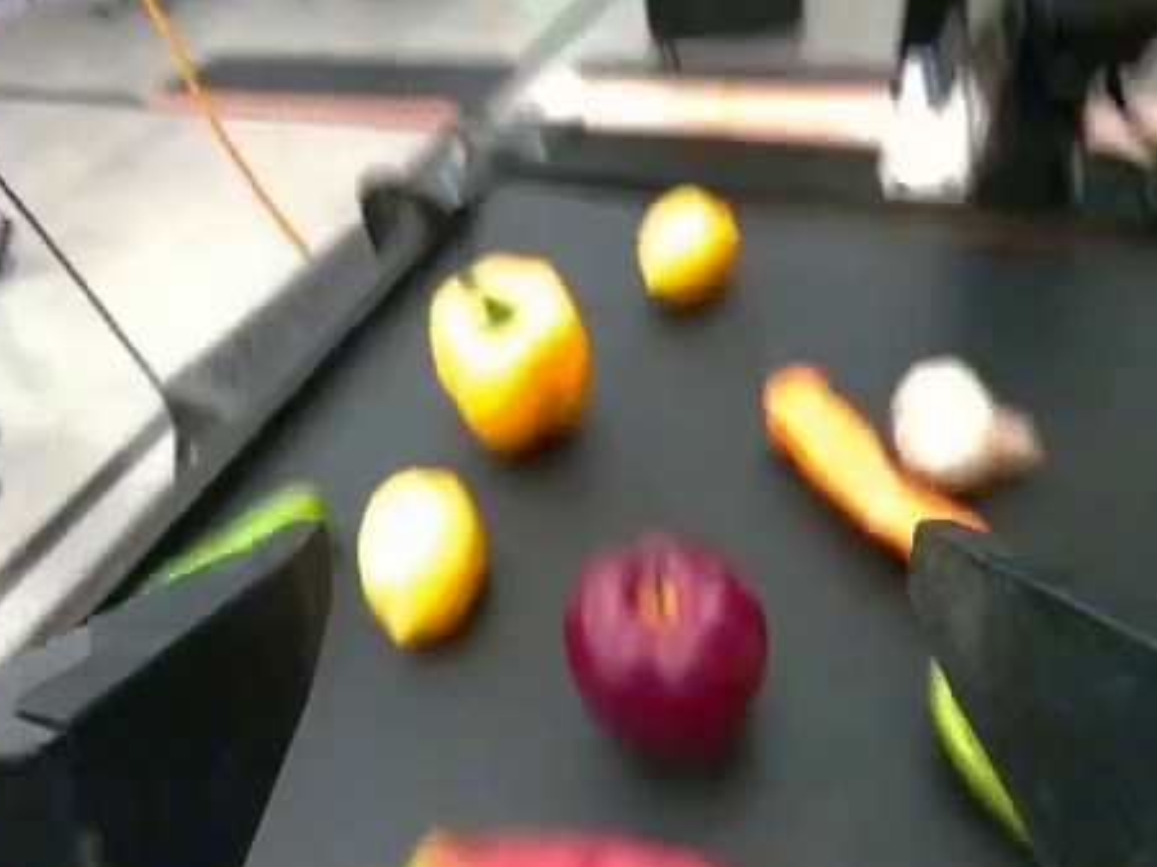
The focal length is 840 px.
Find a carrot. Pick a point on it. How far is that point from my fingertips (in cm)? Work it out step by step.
Where the fingertips would meet: pixel (623, 573), depth ≈ 11.0 cm
Carrot: pixel (849, 459), depth ≈ 36.4 cm
Ahead = object depth - fingertip depth = 36.4 - 11.0 = 25.4 cm
Right of the fingertips ≈ 12.3 cm
Down from the fingertips ≈ -0.5 cm
Straight-line distance = √(ahead² + right² + down²) = √(25.4² + 12.3² + (-0.5)²) = 28.2 cm
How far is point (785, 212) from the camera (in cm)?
57.4
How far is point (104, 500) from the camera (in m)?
1.71
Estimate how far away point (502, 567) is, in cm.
38.6
